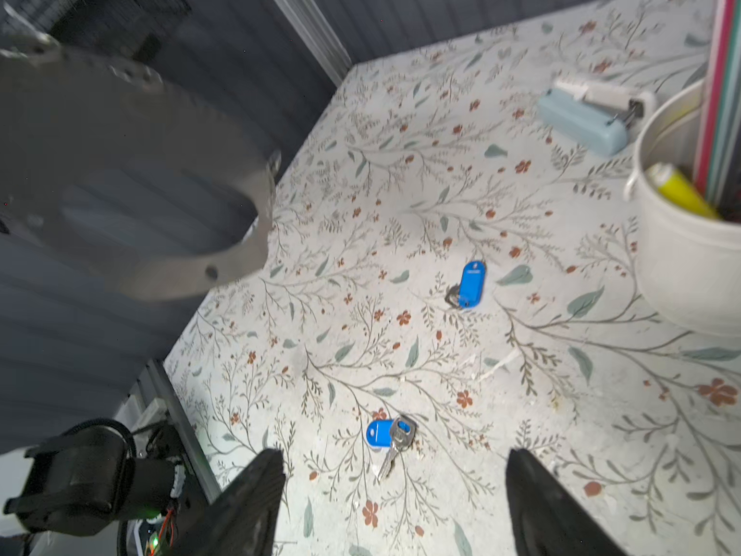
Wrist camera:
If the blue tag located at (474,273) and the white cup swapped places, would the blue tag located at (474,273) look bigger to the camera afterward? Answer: yes
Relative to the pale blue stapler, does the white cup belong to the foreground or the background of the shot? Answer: the foreground
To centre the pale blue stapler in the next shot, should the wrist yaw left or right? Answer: right
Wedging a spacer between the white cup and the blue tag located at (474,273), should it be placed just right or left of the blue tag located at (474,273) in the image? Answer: right
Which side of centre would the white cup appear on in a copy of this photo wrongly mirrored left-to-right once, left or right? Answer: left
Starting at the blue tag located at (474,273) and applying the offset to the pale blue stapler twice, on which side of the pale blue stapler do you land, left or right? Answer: right
